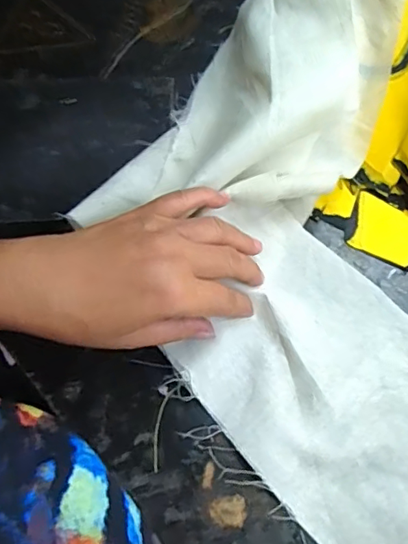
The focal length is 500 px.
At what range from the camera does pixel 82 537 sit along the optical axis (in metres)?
0.309

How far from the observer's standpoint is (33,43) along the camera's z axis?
0.456 m

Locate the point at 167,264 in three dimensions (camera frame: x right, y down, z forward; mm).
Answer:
(-20, -8, 304)

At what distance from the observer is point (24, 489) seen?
0.304m

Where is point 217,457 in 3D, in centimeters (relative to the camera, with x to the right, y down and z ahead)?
(1.2, 11.5, 35.8)

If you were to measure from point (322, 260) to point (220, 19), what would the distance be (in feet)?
0.841

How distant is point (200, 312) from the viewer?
12.49 inches

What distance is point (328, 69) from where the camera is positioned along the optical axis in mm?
327

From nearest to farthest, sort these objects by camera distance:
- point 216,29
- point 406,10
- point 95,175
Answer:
point 406,10 → point 95,175 → point 216,29

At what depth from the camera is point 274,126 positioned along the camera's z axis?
333mm

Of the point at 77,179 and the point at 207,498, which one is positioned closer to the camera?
the point at 207,498

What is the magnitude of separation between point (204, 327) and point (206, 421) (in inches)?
2.44

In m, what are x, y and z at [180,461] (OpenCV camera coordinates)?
(-0.012, 0.117, 0.362)

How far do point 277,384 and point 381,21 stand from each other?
0.883ft

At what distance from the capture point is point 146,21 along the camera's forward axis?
1.513ft

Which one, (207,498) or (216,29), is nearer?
(207,498)

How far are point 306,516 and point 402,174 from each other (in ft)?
0.791

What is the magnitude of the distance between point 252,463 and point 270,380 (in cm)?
5.1

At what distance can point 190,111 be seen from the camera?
39.8 cm

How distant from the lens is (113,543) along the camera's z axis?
31.5 cm

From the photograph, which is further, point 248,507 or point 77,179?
point 77,179

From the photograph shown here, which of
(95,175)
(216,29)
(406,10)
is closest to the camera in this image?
(406,10)

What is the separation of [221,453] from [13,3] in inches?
17.32
